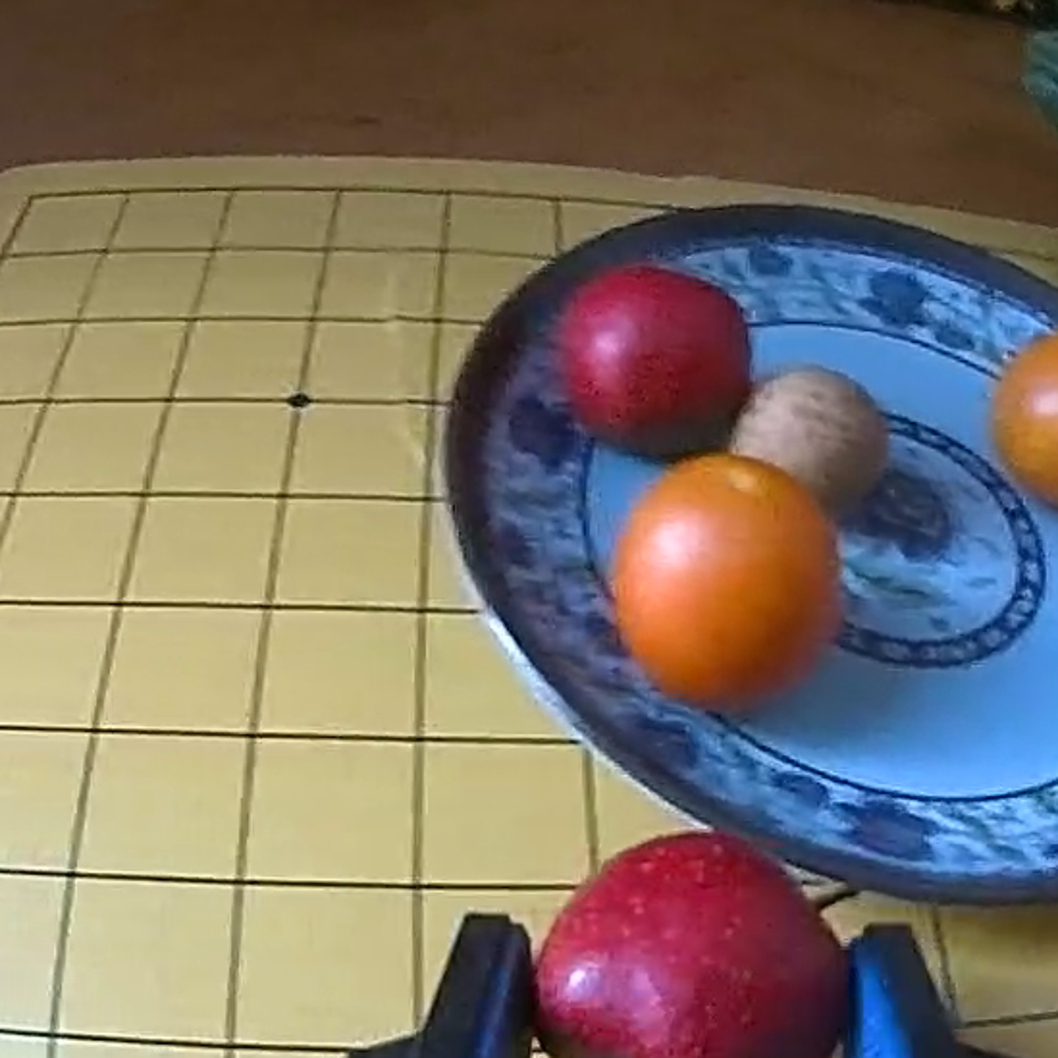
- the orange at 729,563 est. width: 2.9 cm
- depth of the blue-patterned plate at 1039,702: 18.2 cm
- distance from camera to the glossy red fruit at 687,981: 10.4 cm
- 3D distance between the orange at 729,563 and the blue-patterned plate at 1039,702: 6.4 cm
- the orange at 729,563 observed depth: 14.8 cm
